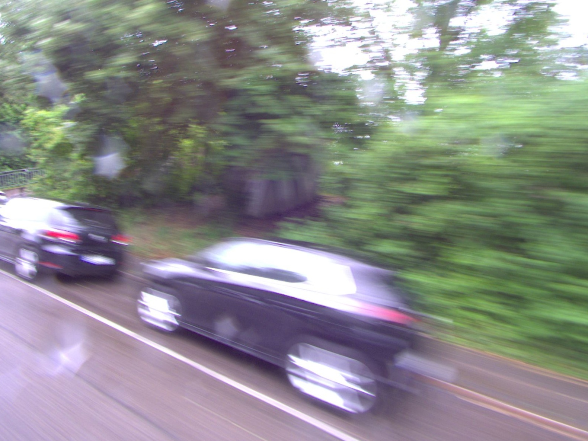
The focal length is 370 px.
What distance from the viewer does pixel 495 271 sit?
20.6ft

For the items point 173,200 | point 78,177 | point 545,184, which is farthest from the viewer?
point 173,200

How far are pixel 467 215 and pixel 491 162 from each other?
0.92 m

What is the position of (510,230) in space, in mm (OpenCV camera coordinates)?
(3407, 152, 5933)

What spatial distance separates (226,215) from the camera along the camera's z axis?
1196cm

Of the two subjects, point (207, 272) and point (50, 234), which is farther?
point (50, 234)

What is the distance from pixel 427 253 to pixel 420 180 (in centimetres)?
136

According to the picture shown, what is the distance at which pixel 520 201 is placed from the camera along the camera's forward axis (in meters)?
6.44

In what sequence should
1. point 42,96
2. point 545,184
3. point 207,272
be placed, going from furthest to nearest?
point 42,96 → point 545,184 → point 207,272

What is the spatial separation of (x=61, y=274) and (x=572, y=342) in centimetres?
872

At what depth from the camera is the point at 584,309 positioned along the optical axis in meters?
5.33

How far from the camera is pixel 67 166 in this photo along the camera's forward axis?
14.2m

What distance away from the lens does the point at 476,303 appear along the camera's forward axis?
20.1 ft

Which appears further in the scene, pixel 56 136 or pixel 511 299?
pixel 56 136

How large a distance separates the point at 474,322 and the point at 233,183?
8.04m

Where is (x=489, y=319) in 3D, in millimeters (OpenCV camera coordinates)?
(3205, 1562, 6118)

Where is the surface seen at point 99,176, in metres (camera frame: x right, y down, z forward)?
(-7.48, -1.61, 13.88)

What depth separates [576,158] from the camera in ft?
17.6

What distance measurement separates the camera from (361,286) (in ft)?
11.3

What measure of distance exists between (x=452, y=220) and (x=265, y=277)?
13.2 ft

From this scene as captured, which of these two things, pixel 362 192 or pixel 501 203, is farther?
pixel 362 192

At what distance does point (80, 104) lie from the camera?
29.5 ft

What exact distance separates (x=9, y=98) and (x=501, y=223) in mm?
22419
